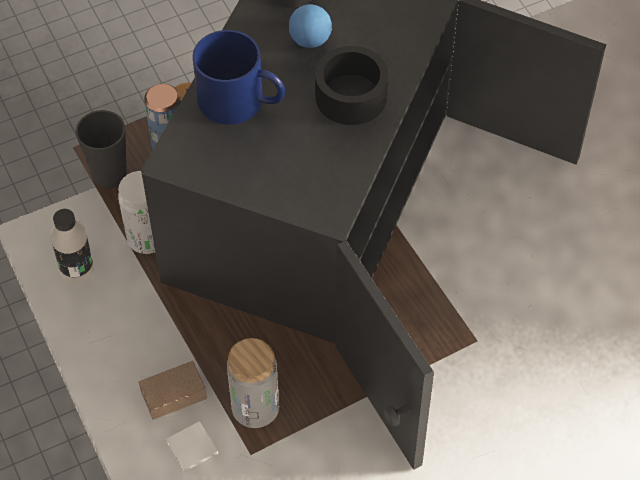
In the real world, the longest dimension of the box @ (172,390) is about 0.08 m.
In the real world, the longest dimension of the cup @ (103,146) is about 0.12 m.
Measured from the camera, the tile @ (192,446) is 2.04 m away.
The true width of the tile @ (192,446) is 0.05 m.
